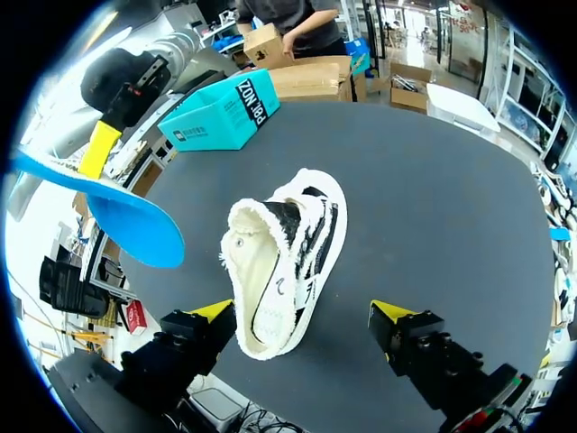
<question>Distance of pixel [231, 116] from the lens, in centimetres?</question>
<answer>35.7 cm</answer>
<question>Distance of pixel [186, 262] from the lens, in centimetres?</question>
<answer>31.3 cm</answer>
<question>Distance of pixel [317, 375] from the lens, in centimetres?</question>
<answer>18.6 cm</answer>
<question>Distance of pixel [265, 181] from the lens, in centimetres?</question>
<answer>35.2 cm</answer>
<question>Distance of pixel [251, 93] from the lens, in centimetres?</question>
<answer>37.5 cm</answer>
